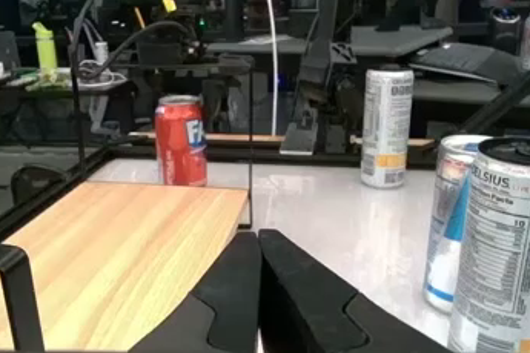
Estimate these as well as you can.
The fingertips would draw level with the blue-and-silver can at (458, 146) after a forward move of 259 mm.
The gap from the gripper tips to the light wooden strip at (125, 244) is around 333 mm.
To reach the blue-and-silver can at (458, 146), the hand has to go right.
